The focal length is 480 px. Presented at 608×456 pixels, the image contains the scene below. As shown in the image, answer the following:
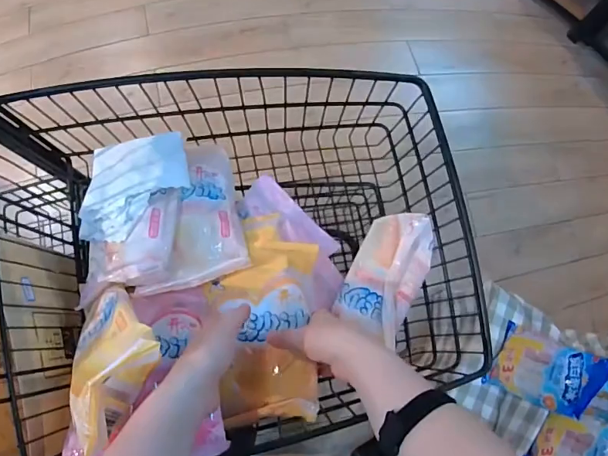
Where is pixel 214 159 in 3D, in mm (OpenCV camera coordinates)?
(-124, -97, 661)

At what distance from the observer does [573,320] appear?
1.620 metres

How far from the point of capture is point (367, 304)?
60.9 cm

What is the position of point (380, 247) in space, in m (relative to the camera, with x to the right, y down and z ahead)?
(0.103, 0.024, 0.635)

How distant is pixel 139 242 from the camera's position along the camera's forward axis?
0.551m

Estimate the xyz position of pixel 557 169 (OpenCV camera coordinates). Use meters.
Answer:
(1.061, -0.264, 1.766)

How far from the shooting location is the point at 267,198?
661mm

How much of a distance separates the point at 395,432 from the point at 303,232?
0.335 metres

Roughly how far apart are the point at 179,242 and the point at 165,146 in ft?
0.439

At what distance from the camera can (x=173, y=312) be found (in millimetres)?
542

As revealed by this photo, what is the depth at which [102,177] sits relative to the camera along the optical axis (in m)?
0.595

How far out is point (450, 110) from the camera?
5.610ft

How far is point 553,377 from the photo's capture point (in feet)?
3.292

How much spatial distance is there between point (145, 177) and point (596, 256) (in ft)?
5.792

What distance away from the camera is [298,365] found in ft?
1.755
